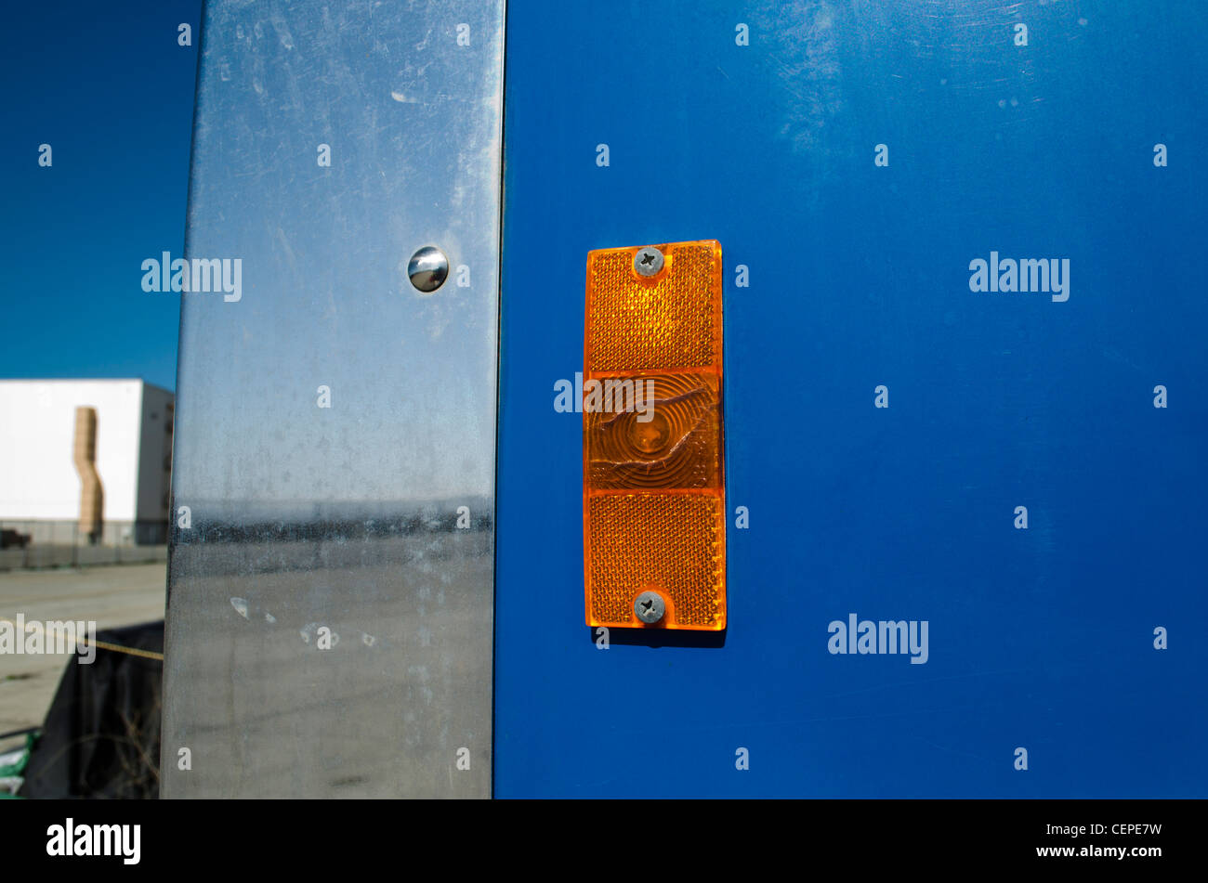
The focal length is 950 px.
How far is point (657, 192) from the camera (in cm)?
27.1
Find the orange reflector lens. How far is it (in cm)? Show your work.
Location: (652, 439)
Edges: (652, 247), (656, 628)
Apparent span = sqrt((656 - 652)^2 + (628 - 247)^2) = 381 px
Real span ≈ 10.4 cm
Distance = focal length * real span / apparent span = 950 * 10.4 / 381 = 25.9 cm
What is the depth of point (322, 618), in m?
0.275
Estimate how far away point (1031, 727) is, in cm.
24.1
